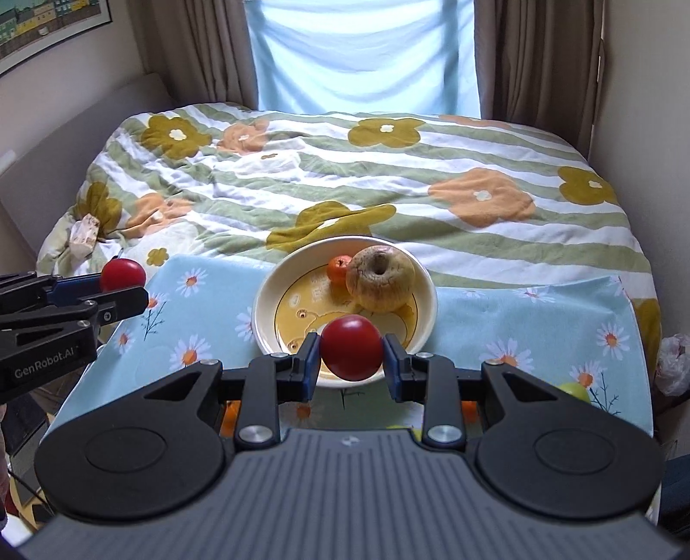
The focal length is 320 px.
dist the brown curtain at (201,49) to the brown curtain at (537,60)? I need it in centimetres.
153.6 cm.
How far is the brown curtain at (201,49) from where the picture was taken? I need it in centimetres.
119.0 cm.
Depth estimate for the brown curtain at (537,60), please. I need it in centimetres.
95.4 cm.
